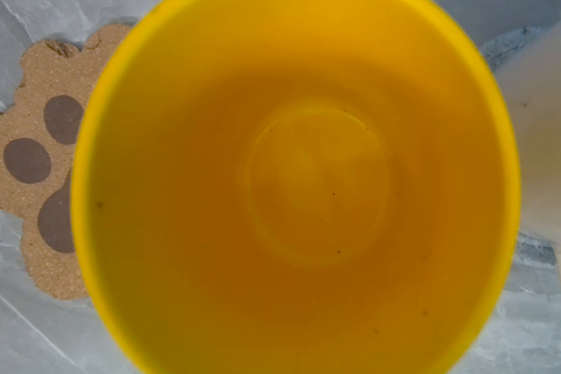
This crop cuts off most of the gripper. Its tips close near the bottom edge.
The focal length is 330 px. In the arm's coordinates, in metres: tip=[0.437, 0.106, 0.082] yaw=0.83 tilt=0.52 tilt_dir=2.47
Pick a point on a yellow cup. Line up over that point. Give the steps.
Yellow cup: pixel (292, 187)
Going straight down, the gripper lands at: (324, 354)
Offset right in the image: about -0.016 m
Offset up in the image: about 0.045 m
Image right, in the arm's axes = (cos(yaw), sin(yaw)) = (cos(0.83), sin(0.83)) = (0.675, 0.738)
Image up, in the arm's axes = (-sin(yaw), cos(yaw)) = (-0.738, 0.675)
Move = offset right * image right + offset up * image up = -0.016 * (0.675, 0.738) + 0.045 * (-0.738, 0.675) = (-0.044, 0.019) m
New position = tip + move = (0.437, 0.106) + (-0.044, 0.019) = (0.393, 0.125) m
Distance to move = sqrt((-0.044)^2 + 0.019^2) = 0.048 m
Lined up before moving (within 0.02 m)? 0.048 >= 0.02, so no
